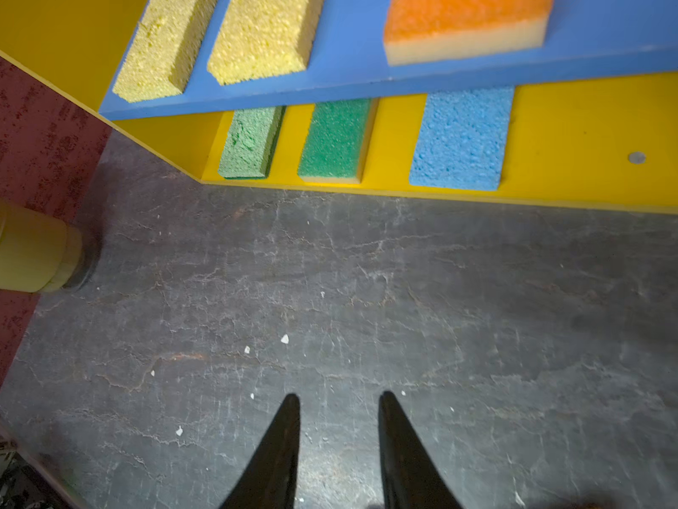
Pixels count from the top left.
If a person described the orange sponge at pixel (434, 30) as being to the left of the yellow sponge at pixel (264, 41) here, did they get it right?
no

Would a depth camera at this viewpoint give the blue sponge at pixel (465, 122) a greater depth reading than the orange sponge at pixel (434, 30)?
yes

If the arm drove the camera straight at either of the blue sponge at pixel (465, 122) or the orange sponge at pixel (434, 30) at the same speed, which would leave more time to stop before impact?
the blue sponge

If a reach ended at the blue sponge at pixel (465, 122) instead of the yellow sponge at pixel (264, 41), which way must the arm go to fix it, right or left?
left

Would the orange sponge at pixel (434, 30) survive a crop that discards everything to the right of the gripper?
no

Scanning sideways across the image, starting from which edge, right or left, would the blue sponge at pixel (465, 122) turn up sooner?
right

